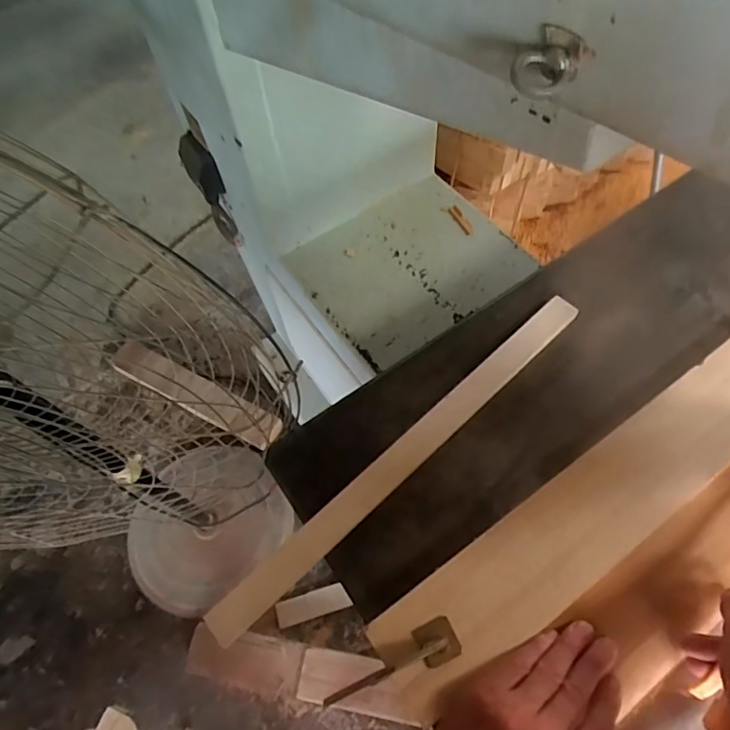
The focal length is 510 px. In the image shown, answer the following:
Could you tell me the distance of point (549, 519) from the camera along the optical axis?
42.9 cm

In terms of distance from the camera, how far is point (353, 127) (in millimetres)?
859

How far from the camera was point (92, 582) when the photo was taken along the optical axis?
136.1 centimetres

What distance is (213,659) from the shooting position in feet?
4.119

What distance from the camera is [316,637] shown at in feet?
4.085

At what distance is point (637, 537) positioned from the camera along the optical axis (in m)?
0.417

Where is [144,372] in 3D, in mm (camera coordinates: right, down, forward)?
(-681, 22, 1569)

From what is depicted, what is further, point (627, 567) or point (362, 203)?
point (362, 203)

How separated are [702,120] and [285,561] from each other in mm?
432

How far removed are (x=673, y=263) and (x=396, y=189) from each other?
0.569 m

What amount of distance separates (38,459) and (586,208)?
1464 mm

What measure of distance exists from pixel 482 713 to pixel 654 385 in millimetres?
350

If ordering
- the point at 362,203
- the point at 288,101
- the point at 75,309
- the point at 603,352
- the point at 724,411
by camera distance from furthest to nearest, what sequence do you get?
the point at 75,309
the point at 362,203
the point at 288,101
the point at 603,352
the point at 724,411

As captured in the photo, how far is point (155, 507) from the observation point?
132.3cm

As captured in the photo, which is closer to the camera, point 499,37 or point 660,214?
point 499,37

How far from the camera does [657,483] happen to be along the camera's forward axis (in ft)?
1.422

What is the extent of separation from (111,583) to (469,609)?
1.294 m

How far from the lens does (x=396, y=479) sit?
0.485 metres

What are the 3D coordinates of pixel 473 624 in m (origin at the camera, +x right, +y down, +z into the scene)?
(0.085, 0.202, 0.396)

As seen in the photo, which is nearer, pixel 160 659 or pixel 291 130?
pixel 291 130

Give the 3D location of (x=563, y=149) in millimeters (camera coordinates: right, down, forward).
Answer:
(147, -159, 377)

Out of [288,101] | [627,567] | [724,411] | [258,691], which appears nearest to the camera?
[627,567]

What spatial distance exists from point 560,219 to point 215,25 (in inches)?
45.55
